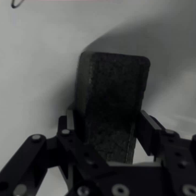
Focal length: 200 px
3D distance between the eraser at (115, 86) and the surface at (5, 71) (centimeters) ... 8.2
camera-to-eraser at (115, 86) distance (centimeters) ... 14.8
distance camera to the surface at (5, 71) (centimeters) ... 13.9
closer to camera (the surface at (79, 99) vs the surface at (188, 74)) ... surface at (79, 99)
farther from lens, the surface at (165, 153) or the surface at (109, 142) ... surface at (109, 142)
